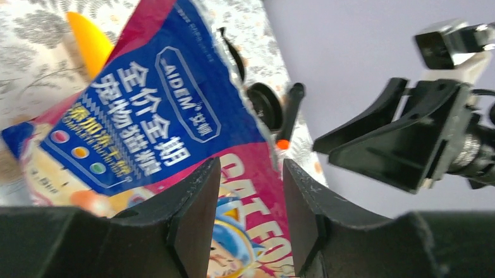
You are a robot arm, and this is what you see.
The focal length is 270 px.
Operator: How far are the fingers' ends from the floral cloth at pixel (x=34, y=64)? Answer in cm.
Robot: Estimated at 37.9 cm.
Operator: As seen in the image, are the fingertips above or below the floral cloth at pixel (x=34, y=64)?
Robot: In the image, the fingertips are below the floral cloth at pixel (x=34, y=64).
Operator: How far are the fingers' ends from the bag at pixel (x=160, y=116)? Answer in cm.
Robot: Estimated at 11.0 cm.
